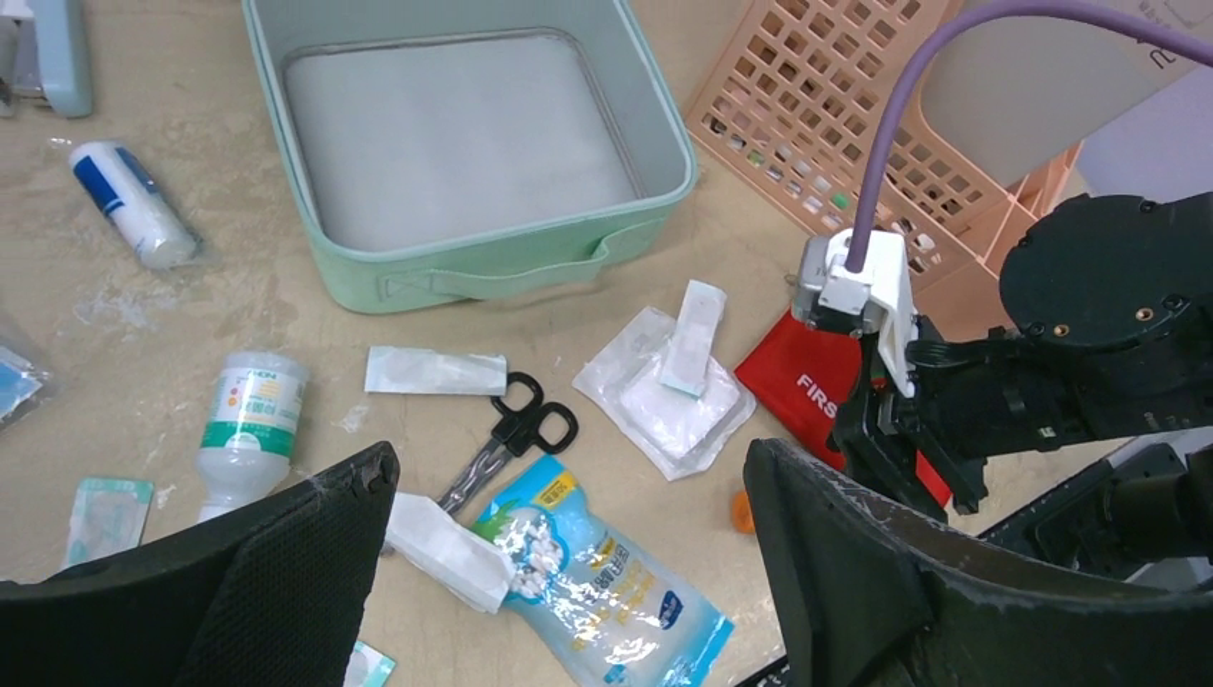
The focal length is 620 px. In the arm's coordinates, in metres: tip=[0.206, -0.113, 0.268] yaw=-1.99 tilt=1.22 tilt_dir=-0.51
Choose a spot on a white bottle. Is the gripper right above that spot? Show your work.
White bottle: at (242, 464)
Spot straight below the gripper: (493, 536)
Gap right in the picture ≈ -0.135 m
Gap up in the picture ≈ 0.030 m
Picture right, in the arm's axes = (cos(yaw), sin(yaw)) = (cos(-1.99), sin(-1.99)) = (-0.407, -0.913)
Picture up, in the arm's axes = (-sin(yaw), cos(yaw)) = (0.913, -0.407)
Move = gap right × picture right + gap up × picture up = -0.135 × (-0.407, -0.913) + 0.030 × (0.913, -0.407) = (0.082, 0.111) m
New position = tip + move = (0.206, -0.113) + (0.082, 0.111) = (0.288, -0.002) m
Distance to move = √(0.082² + 0.111²) = 0.138 m
Lined up (within 0.02 m)? 0.138 ≥ 0.02, so no
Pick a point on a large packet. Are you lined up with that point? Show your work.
Large packet: at (634, 630)
Spot straight below the gripper: (493, 536)
Gap right in the picture ≈ 0.090 m
Gap up in the picture ≈ -0.053 m
Picture right, in the arm's axes = (cos(yaw), sin(yaw)) = (cos(-1.99), sin(-1.99)) = (-0.407, -0.913)
Picture up, in the arm's axes = (-sin(yaw), cos(yaw)) = (0.913, -0.407)
Move = gap right × picture right + gap up × picture up = 0.090 × (-0.407, -0.913) + (-0.053) × (0.913, -0.407) = (-0.085, -0.061) m
New position = tip + move = (0.206, -0.113) + (-0.085, -0.061) = (0.121, -0.174) m
Distance to move = √((-0.085)² + (-0.061)²) = 0.105 m
Lined up (within 0.02 m)? 0.105 ≥ 0.02, so no
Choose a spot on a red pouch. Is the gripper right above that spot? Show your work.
Red pouch: at (797, 372)
Spot straight below the gripper: (493, 536)
Gap right in the picture ≈ 0.218 m
Gap up in the picture ≈ 0.125 m
Picture right, in the arm's axes = (cos(yaw), sin(yaw)) = (cos(-1.99), sin(-1.99)) = (-0.407, -0.913)
Picture up, in the arm's axes = (-sin(yaw), cos(yaw)) = (0.913, -0.407)
Move = gap right × picture right + gap up × picture up = 0.218 × (-0.407, -0.913) + 0.125 × (0.913, -0.407) = (0.025, -0.250) m
New position = tip + move = (0.206, -0.113) + (0.025, -0.250) = (0.231, -0.363) m
Distance to move = √(0.025² + (-0.250)²) = 0.251 m
Lined up (within 0.02 m)? 0.251 ≥ 0.02, so no
